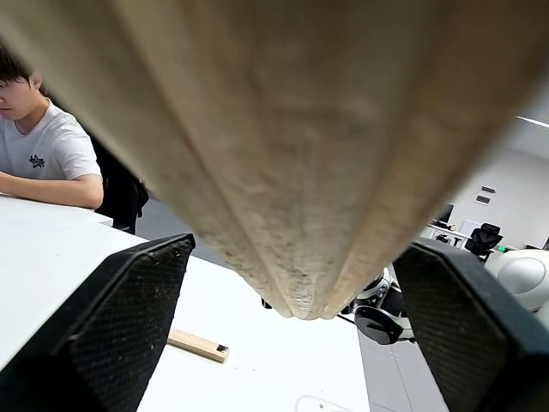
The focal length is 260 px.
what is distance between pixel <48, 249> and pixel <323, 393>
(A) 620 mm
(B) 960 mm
(A) 620 mm
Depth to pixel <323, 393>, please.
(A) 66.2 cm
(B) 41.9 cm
(B) 41.9 cm
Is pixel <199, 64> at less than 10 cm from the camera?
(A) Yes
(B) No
(A) Yes
